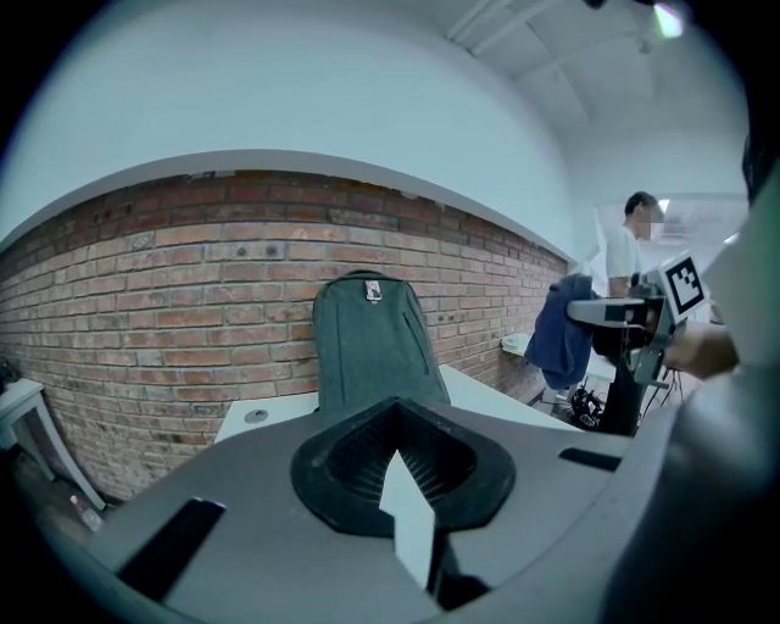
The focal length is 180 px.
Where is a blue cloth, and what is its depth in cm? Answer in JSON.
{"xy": [558, 347], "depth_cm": 19.1}
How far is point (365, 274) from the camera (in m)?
0.519
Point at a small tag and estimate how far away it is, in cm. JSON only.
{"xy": [372, 287], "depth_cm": 50.8}
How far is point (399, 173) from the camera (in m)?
0.449
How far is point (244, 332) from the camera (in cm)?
42.6
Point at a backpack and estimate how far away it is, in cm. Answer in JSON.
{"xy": [374, 351], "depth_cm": 37.7}
